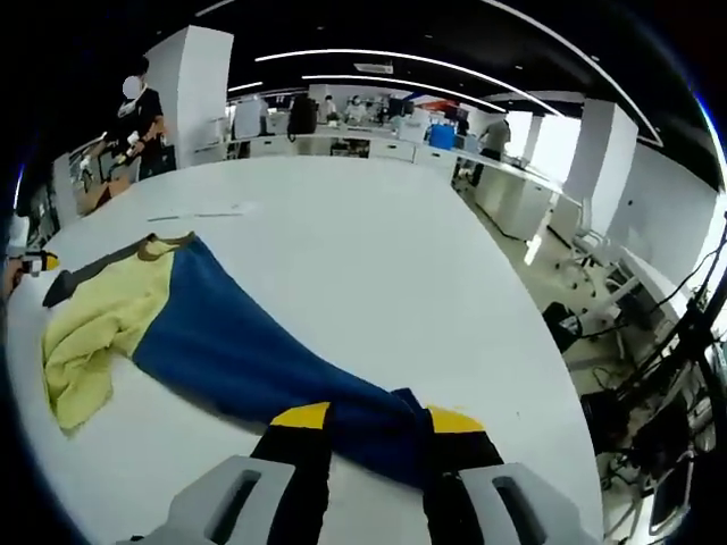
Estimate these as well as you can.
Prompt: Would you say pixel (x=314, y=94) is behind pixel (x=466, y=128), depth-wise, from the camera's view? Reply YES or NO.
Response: YES

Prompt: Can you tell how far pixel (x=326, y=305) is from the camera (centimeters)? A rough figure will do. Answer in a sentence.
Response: It's 22 centimeters away.

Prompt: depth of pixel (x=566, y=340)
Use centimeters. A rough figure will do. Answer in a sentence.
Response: Pixel (x=566, y=340) sits about 94 centimeters away.

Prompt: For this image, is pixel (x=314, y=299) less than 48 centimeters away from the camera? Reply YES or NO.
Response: YES

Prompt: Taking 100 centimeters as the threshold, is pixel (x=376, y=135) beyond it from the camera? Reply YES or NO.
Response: YES

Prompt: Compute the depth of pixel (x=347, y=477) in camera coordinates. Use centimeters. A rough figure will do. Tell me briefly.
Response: About 12 centimeters from the camera.

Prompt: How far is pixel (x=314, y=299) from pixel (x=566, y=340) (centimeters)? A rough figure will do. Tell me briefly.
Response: Straight line: 131 centimeters.

